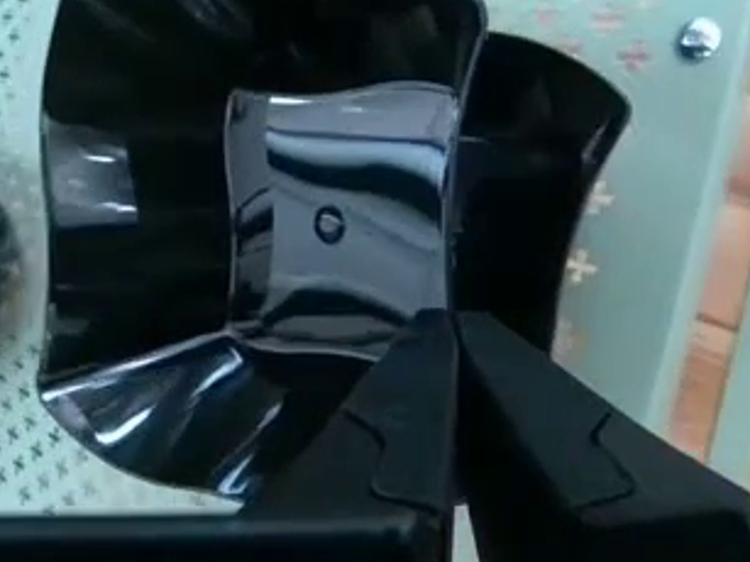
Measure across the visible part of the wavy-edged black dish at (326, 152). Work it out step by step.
True span: about 9.9 cm
Edges: (51, 222), (569, 227)
Apparent span = sqrt((569 - 51)^2 + (227 - 222)^2) = 518 px
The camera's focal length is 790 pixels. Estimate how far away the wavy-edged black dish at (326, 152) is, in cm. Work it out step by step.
Depth = focal length * true span / apparent span = 790 * 9.9 / 518 = 15.1 cm
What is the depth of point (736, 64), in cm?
16.4
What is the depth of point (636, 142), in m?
0.174
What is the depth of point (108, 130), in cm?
15.3
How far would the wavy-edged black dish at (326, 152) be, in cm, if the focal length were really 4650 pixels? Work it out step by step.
Depth = focal length * true span / apparent span = 4650 * 9.9 / 518 = 88.9 cm
